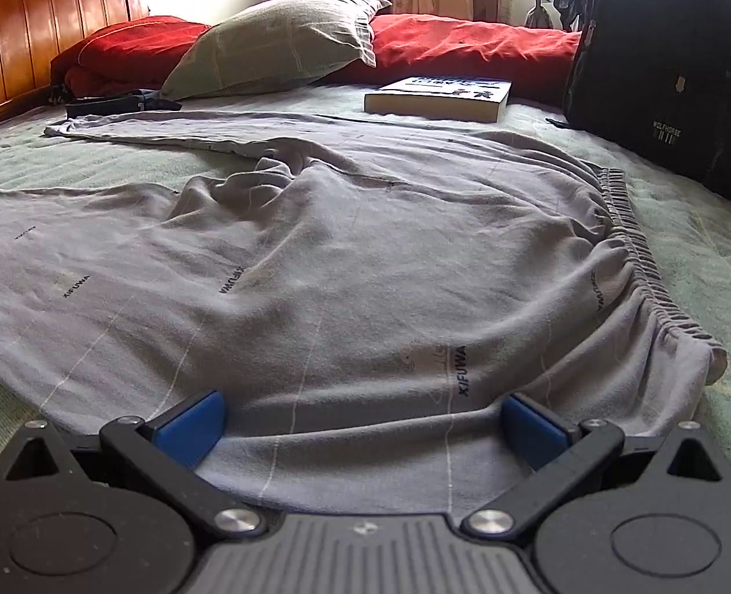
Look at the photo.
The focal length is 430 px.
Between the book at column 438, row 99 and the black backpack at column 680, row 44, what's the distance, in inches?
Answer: The distance separating the book at column 438, row 99 and the black backpack at column 680, row 44 is roughly 14.2 inches.
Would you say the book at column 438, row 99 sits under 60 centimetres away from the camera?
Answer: Yes
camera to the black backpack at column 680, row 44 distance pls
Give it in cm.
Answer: The estimated depth of the black backpack at column 680, row 44 from the camera is 38.3 centimetres.
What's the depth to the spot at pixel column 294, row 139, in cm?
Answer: The spot at pixel column 294, row 139 lies at roughly 31.4 centimetres from the camera.
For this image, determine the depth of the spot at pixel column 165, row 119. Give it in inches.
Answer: Relative to the camera, the spot at pixel column 165, row 119 sits at a depth of 21.8 inches.
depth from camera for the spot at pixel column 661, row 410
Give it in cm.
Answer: Measured from the camera, the spot at pixel column 661, row 410 is 12.5 centimetres away.
